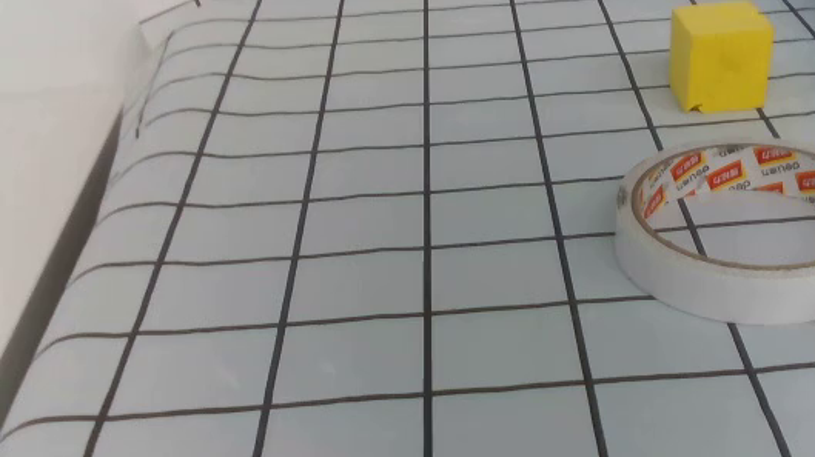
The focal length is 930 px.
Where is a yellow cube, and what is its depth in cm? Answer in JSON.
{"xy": [720, 39], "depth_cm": 40.3}
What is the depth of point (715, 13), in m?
0.419
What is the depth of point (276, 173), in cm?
40.6
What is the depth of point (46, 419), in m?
0.290
